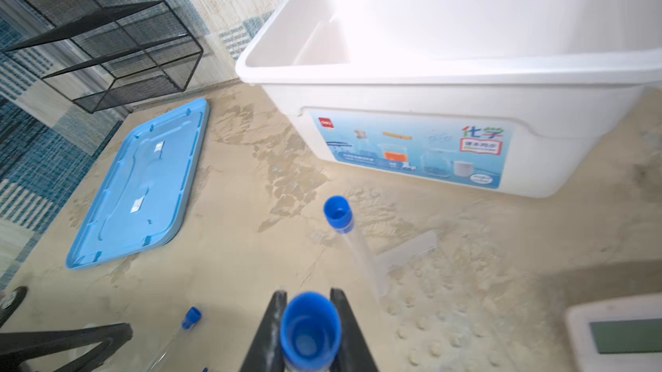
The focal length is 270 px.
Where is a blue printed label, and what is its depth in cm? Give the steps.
Pixel: (438, 148)
Endpoints: (318, 128), (505, 156)
Size in the image = sqrt((505 - 318)**2 + (156 - 128)**2) = 189 px
True size ~ 17.9 cm
Depth = focal length * true size / size in the image = 270 * 17.9 / 189 = 25.6 cm
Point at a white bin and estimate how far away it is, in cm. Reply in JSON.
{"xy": [534, 15], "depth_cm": 30.4}
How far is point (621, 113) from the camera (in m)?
0.160
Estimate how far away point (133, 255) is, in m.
0.440
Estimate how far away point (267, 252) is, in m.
0.347
